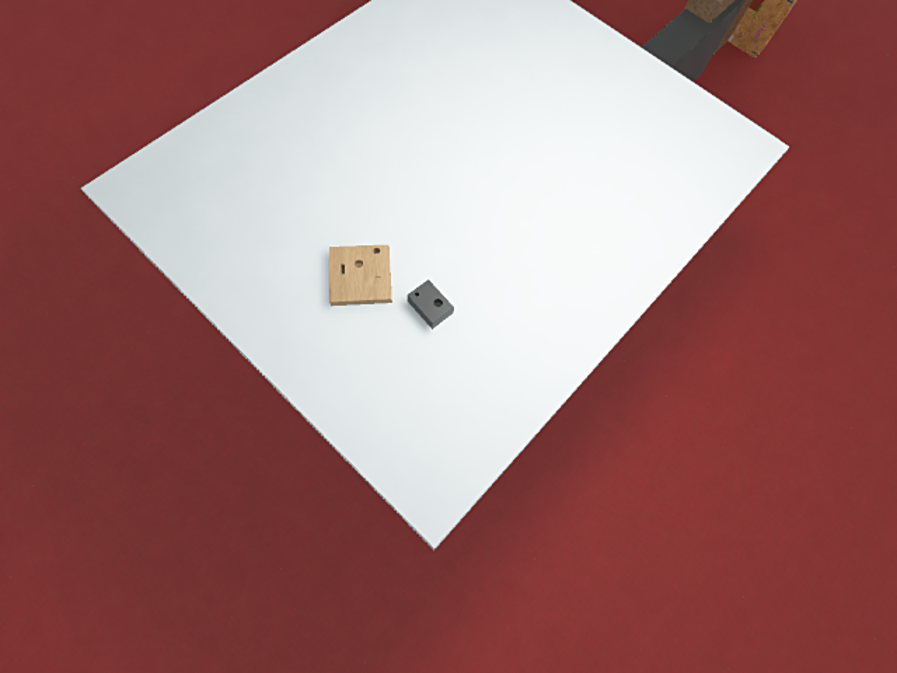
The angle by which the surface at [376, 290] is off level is 0 degrees.
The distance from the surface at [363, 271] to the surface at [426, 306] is 13.4 centimeters.
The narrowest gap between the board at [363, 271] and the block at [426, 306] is 2.6 centimeters.
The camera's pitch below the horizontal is 68 degrees.
